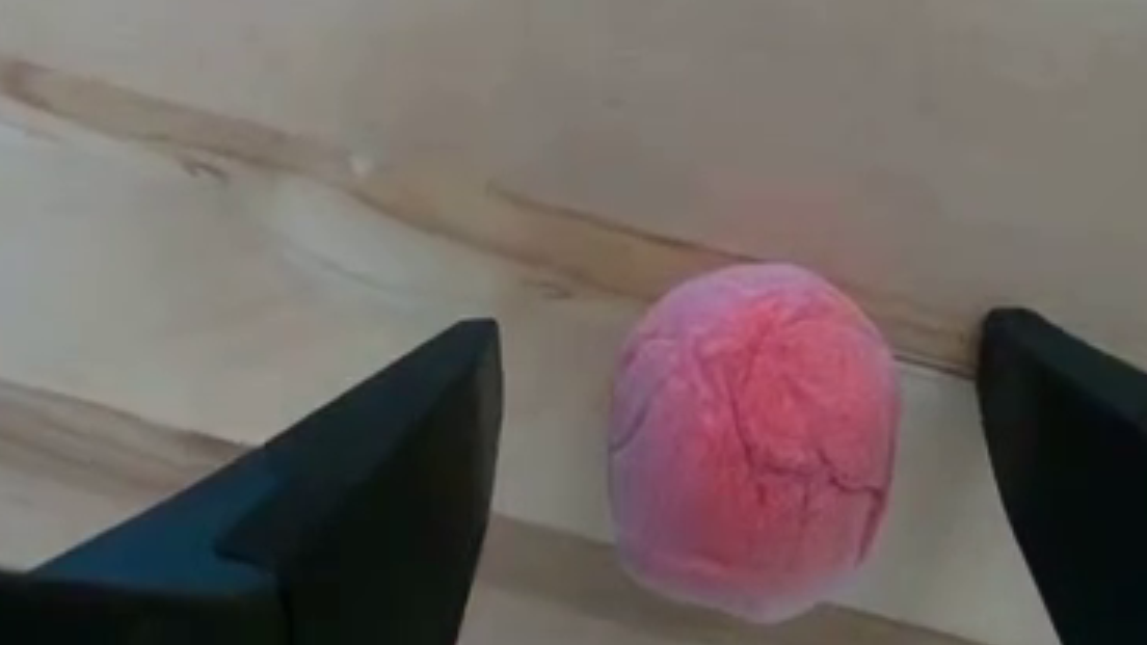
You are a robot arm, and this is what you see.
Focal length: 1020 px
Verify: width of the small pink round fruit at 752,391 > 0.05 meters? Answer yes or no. no
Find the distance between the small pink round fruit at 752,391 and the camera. It's roughly 89 millimeters from the lens.
